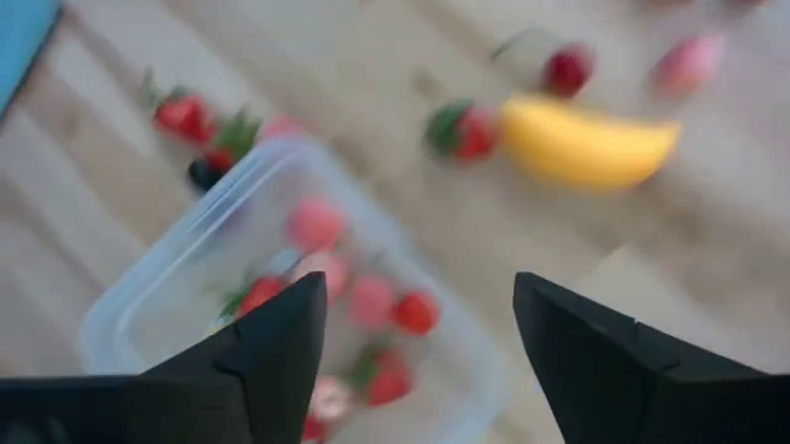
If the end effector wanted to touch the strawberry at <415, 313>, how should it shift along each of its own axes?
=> 2 millimeters to the right, 73 millimeters down, 98 millimeters forward
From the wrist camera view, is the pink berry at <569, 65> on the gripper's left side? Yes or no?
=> No
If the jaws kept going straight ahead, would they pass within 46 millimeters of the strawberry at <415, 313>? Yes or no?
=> No
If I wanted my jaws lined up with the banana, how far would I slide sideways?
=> 94 millimeters to the right
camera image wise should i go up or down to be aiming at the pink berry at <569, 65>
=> Up
